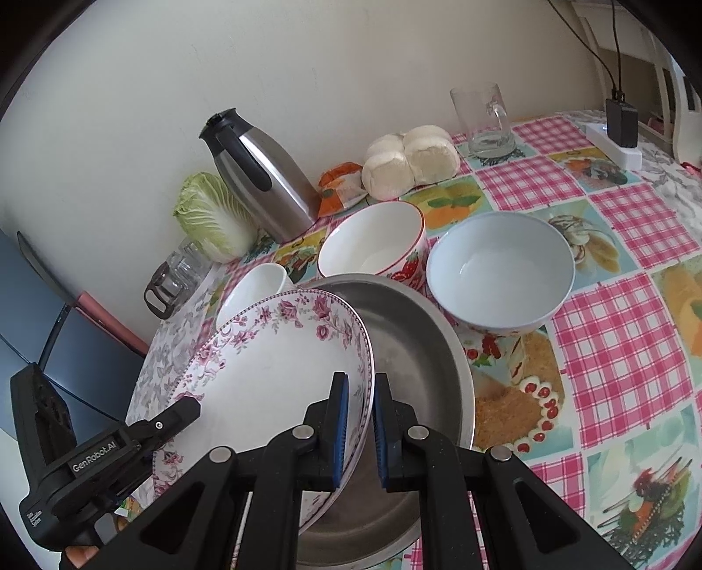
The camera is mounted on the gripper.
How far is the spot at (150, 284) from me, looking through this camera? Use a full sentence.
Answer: Looking through the camera, the spot at (150, 284) is about 22in away.
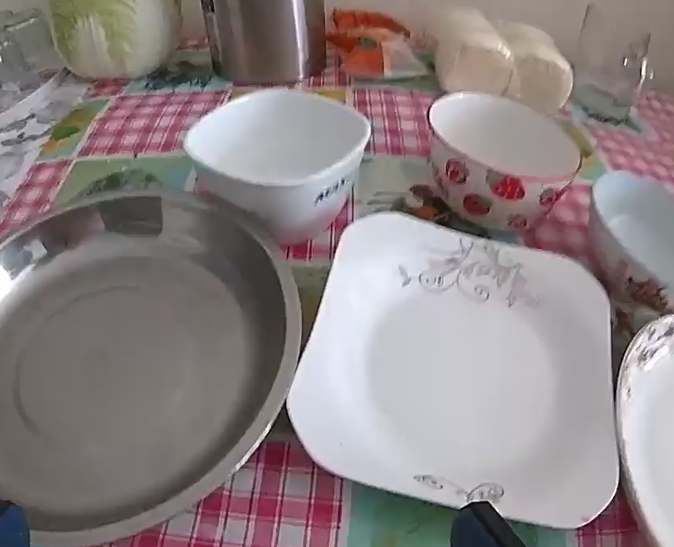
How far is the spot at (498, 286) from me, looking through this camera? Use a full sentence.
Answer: Looking through the camera, the spot at (498, 286) is about 12in away.
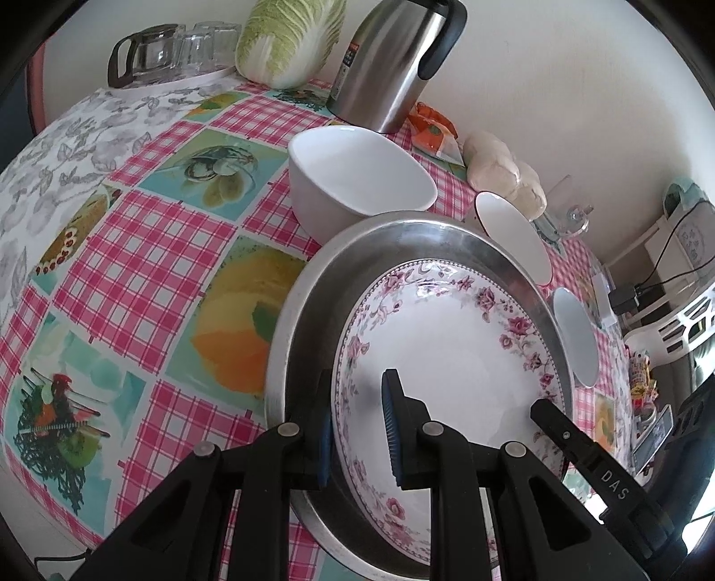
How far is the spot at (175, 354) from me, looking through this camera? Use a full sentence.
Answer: Looking through the camera, the spot at (175, 354) is about 5in away.
